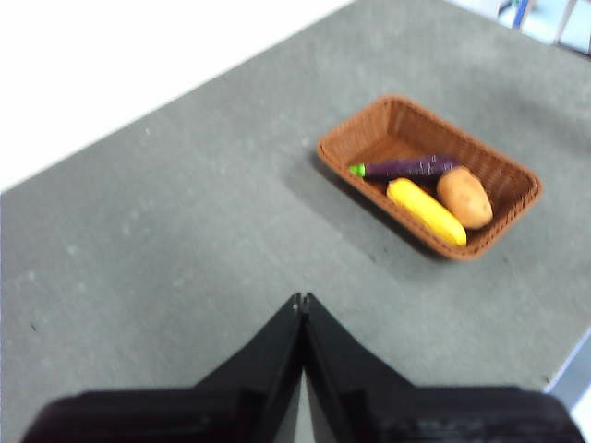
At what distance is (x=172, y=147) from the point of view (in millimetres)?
771

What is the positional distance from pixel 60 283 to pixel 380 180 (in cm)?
50.5

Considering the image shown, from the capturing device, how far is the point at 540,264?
58.7cm

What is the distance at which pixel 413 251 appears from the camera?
608 millimetres

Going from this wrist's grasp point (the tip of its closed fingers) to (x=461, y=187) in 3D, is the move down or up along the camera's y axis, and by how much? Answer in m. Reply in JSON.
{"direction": "up", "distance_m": 0.076}

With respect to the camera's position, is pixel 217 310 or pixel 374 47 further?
pixel 374 47

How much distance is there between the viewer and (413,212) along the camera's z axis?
1.951 ft

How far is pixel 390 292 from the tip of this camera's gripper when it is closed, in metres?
0.461

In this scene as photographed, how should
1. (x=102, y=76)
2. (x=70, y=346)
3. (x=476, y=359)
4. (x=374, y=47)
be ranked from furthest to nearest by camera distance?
(x=374, y=47) → (x=102, y=76) → (x=70, y=346) → (x=476, y=359)

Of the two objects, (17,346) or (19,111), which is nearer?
(17,346)

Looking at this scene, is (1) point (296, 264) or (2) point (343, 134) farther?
(2) point (343, 134)

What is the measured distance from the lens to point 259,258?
2.023 feet

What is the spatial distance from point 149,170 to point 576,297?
0.685m

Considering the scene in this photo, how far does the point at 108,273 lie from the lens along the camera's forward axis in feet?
2.028

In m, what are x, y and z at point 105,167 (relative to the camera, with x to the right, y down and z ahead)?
(-0.350, -0.098, 0.749)

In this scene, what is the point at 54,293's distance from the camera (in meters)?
0.603

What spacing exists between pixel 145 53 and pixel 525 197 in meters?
0.672

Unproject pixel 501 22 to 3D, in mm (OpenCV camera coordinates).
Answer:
(450, -451, 950)

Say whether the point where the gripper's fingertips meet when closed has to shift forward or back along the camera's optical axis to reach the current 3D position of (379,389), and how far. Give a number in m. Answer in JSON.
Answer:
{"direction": "back", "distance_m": 0.074}

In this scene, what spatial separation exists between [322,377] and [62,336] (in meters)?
0.587

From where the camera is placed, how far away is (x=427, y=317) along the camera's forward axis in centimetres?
55.0

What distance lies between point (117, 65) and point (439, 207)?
591 mm

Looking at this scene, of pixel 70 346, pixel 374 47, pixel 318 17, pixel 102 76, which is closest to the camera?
pixel 70 346

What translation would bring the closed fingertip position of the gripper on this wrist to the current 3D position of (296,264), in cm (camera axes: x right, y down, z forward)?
(-0.8, 3.4, 47.4)

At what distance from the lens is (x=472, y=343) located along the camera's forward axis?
0.527 meters

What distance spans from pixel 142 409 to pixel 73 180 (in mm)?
785

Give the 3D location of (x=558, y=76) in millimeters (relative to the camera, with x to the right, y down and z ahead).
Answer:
(502, -288, 827)
